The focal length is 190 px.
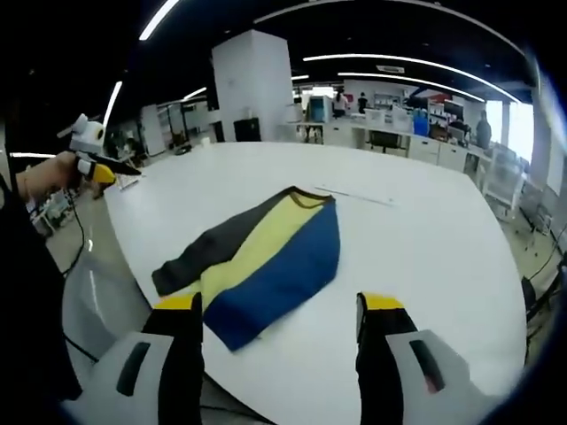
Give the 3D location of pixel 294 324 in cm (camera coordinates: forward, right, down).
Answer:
(24.4, 2.2, 16.6)

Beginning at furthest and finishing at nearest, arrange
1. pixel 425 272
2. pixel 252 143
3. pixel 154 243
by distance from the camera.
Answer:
pixel 252 143 > pixel 154 243 > pixel 425 272

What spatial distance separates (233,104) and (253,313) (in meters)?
3.428

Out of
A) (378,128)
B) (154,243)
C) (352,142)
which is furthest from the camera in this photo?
(352,142)

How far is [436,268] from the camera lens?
0.269m

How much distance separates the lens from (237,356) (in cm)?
20.4

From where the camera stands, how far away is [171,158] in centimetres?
147.5

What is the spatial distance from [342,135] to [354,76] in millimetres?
5230

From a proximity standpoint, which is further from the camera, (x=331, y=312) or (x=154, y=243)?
(x=154, y=243)

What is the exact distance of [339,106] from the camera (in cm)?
397.3

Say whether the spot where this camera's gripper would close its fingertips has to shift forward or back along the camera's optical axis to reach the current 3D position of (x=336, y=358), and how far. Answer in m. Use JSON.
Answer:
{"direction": "forward", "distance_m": 0.060}

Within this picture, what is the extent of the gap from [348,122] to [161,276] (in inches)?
104.72

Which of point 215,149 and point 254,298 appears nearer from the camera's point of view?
point 254,298

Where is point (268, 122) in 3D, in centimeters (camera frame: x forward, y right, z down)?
(285.7, -18.1, -150.2)

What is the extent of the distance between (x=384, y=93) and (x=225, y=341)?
7432mm

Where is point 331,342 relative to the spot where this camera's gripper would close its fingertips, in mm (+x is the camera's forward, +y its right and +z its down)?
(83, 61, 125)

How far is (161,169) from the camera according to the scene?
1201mm

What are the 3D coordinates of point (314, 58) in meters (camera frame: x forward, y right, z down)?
(3.826, 0.972, -4.278)

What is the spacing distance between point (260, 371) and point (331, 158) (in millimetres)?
891

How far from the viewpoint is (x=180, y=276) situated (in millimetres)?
334

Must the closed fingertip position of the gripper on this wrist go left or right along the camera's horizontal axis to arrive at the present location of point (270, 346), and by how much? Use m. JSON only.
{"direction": "left", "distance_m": 0.024}

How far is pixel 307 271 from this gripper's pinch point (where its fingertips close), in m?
0.195

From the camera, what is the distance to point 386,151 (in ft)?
9.469

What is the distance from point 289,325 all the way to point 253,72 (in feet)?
10.618

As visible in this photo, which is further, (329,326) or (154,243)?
(154,243)

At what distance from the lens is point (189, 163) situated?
1168mm

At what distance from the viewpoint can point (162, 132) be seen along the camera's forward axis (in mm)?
5002
